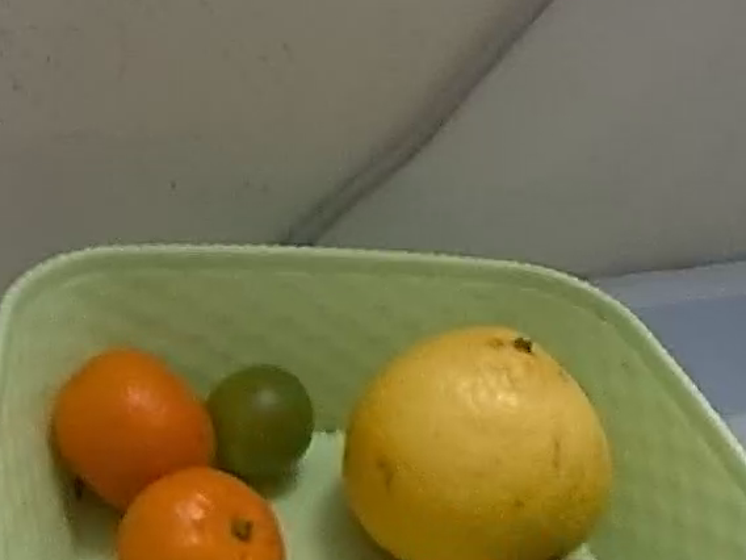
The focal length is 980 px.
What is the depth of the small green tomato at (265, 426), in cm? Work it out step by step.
Actual span ≈ 2.9 cm
Edge pixels: (211, 393), (306, 451)
Span in the image = √((306 − 211)² + (451 − 393)²) = 111 px
Depth = focal length × actual span ÷ span in the image = 980 × 2.9 ÷ 111 = 25.6 cm
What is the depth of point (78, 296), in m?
0.234
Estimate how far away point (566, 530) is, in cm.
23.3
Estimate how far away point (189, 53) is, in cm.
25.5
